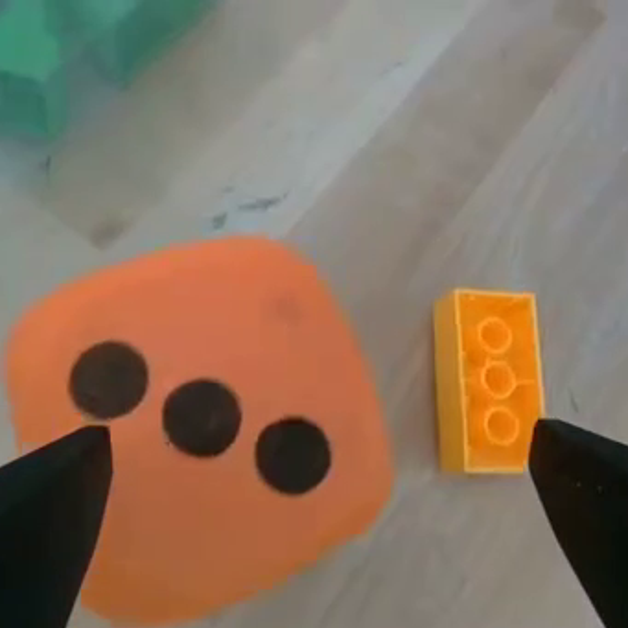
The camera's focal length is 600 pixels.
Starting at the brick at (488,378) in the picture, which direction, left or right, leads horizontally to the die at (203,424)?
Left
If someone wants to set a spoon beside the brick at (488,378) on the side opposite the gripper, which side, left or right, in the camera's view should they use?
Right
